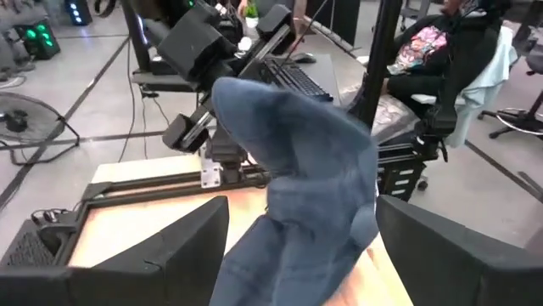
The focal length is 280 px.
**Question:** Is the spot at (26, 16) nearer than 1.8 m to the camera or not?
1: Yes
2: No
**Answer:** 2

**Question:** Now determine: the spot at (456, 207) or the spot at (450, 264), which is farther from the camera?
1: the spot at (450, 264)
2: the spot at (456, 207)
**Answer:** 2

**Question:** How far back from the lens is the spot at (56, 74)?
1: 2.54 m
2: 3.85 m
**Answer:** 2

